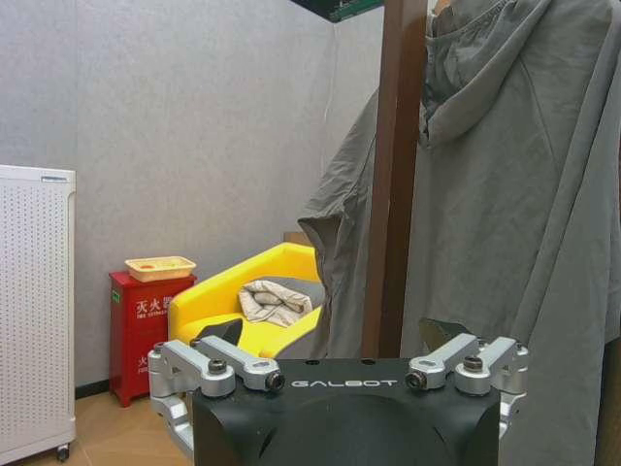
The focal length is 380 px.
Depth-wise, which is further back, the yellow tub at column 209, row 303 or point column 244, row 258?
point column 244, row 258
